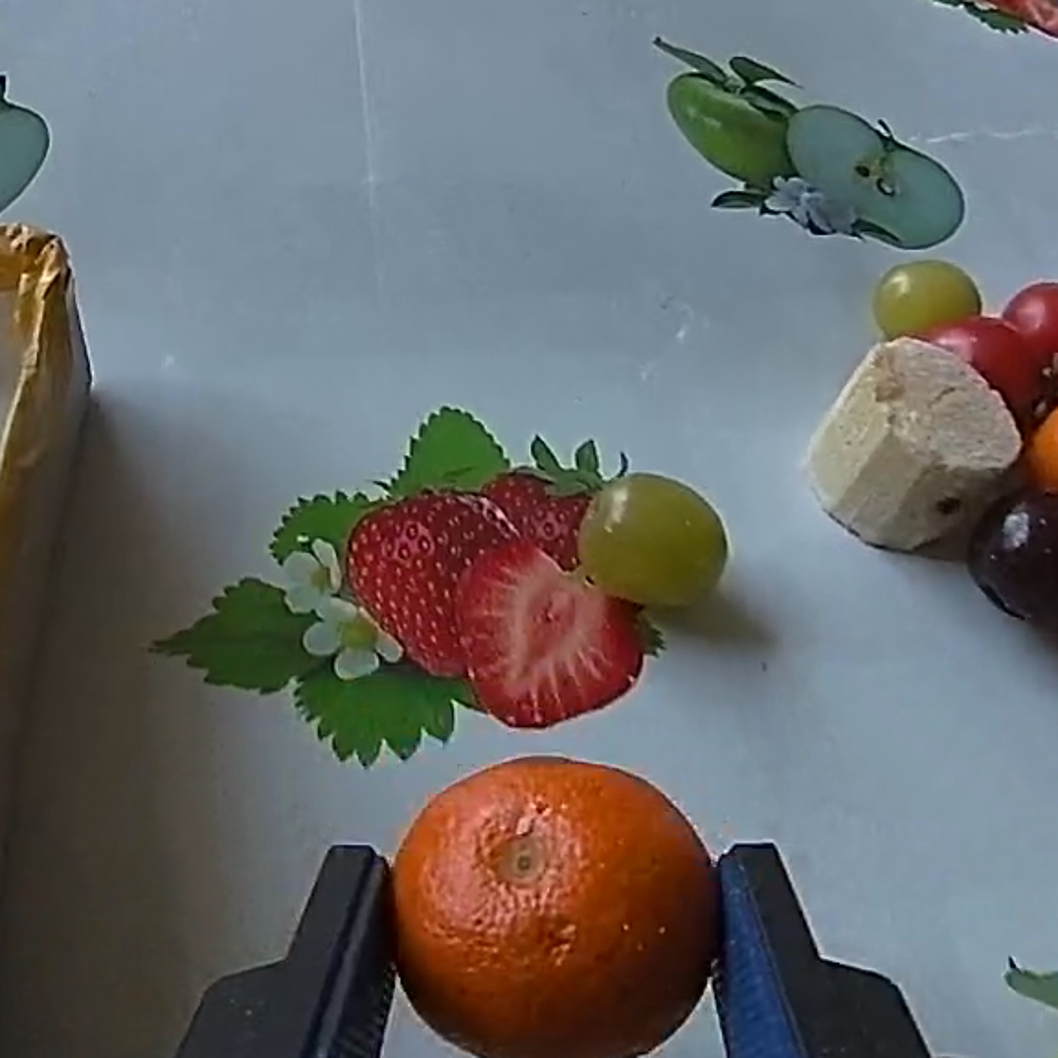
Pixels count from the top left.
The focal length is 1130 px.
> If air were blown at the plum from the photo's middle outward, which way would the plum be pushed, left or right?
right
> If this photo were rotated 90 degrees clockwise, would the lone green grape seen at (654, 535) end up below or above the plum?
above
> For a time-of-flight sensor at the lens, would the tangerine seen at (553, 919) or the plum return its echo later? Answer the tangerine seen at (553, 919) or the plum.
the plum
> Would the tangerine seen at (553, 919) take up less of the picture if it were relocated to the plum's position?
yes
